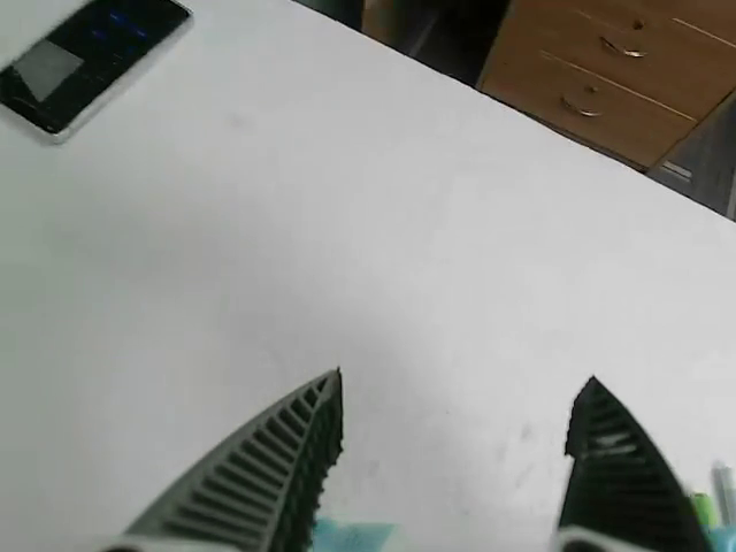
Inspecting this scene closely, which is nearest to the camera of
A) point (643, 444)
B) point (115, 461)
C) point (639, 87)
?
point (643, 444)

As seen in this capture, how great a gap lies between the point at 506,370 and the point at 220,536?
0.307 meters

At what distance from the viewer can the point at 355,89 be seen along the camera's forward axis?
15.48 inches

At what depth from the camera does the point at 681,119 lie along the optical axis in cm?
107.0

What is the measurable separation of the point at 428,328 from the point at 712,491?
22.7 centimetres

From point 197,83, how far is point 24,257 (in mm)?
163

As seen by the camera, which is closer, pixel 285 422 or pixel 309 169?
pixel 285 422

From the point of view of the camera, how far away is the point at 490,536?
1.082ft

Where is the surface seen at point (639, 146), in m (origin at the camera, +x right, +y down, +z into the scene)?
(0.638, -0.274, 1.180)

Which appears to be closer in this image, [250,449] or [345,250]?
[250,449]

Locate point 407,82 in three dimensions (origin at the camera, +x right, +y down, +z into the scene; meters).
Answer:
(0.040, -0.142, 0.400)

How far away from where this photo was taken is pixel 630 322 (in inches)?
15.05

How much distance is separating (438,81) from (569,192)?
0.131 m

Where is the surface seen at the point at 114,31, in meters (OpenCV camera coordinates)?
(-0.170, -0.167, 0.371)

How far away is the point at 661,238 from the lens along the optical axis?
1.323 ft

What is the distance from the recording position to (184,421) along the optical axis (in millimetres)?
320

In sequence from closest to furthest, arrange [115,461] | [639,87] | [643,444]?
[643,444] → [115,461] → [639,87]

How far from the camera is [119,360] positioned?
32.3cm

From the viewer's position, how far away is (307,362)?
0.341 meters

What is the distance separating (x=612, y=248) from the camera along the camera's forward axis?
39.4 centimetres

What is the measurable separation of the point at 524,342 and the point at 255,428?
11.73 inches

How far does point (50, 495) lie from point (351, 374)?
18.7 cm

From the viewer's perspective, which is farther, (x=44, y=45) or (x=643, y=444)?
(x=44, y=45)
